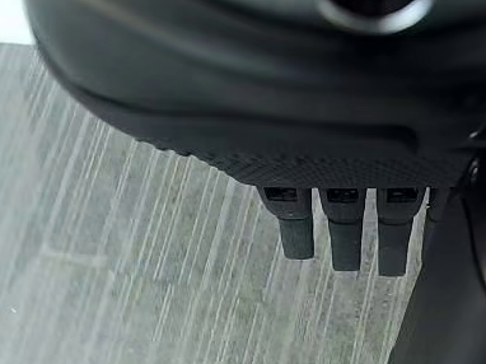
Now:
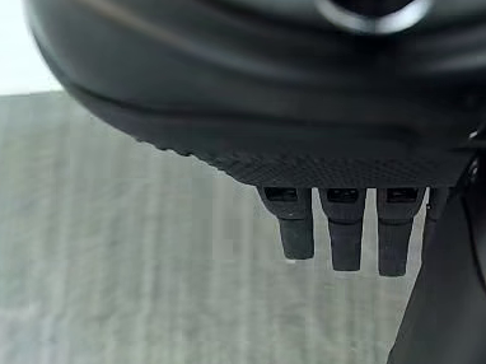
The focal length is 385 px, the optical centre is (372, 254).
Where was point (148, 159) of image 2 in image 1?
hidden
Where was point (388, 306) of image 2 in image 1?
hidden
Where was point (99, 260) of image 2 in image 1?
[172, 225]
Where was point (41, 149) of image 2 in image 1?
hidden
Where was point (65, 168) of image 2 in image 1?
hidden
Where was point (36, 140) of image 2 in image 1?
hidden
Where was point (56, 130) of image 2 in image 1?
hidden
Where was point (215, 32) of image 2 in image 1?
on the gripper
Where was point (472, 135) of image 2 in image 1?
on the gripper
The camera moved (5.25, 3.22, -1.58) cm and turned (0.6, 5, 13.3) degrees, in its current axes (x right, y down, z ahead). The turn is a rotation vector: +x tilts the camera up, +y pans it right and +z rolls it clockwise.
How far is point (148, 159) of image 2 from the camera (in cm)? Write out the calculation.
In image 1: hidden, so can't triangulate
Estimated depth ≈ 63.8 cm
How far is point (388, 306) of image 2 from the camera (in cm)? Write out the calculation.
In image 1: hidden, so can't triangulate
Estimated depth ≈ 59.3 cm
